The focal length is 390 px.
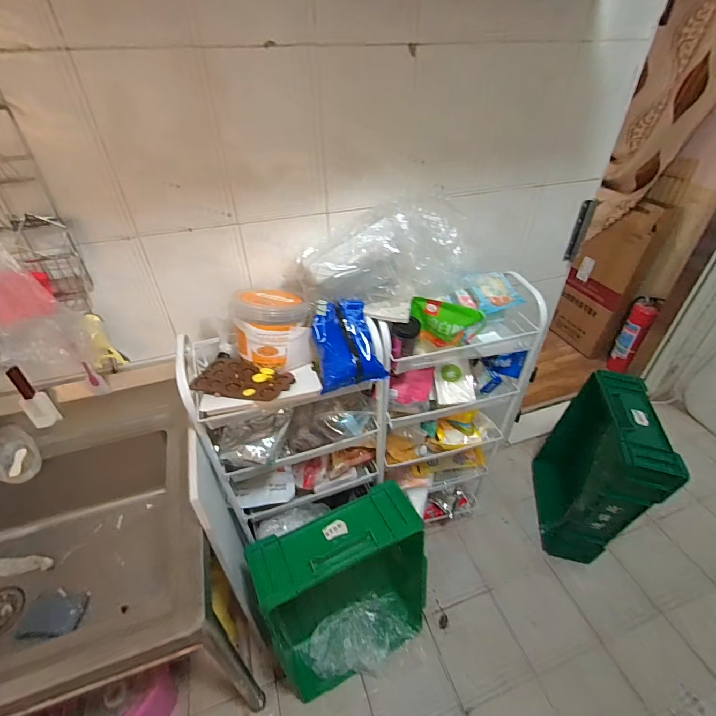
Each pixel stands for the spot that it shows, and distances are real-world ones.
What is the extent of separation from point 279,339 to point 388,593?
961mm

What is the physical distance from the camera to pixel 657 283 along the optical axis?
178.0 centimetres

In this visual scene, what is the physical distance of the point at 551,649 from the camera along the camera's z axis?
1.184m

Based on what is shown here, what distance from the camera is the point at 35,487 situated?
3.736 ft

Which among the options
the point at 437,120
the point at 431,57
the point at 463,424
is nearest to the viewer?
the point at 431,57

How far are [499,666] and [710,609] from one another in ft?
2.454

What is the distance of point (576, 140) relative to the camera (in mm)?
988

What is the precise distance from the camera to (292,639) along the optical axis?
118.8cm

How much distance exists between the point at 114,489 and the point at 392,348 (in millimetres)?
1083

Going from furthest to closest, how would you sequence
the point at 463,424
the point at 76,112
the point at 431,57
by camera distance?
the point at 463,424 > the point at 431,57 > the point at 76,112

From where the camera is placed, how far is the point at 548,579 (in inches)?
52.10

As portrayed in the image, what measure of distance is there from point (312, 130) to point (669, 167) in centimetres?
173.4

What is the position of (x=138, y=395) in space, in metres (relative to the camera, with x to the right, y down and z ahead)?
(-0.545, 0.094, 0.964)

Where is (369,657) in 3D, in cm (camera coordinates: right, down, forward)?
(3.4, 88.2, 114.4)

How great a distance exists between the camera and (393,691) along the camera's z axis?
1.097 meters

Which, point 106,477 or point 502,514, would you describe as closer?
point 106,477

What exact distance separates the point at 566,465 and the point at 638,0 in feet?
4.504

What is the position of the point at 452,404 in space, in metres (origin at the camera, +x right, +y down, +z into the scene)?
(0.252, 0.125, 1.032)

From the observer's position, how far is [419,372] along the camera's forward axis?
1023 mm

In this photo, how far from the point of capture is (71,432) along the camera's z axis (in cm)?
92.6

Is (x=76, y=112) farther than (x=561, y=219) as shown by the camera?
No

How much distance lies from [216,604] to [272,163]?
1148mm
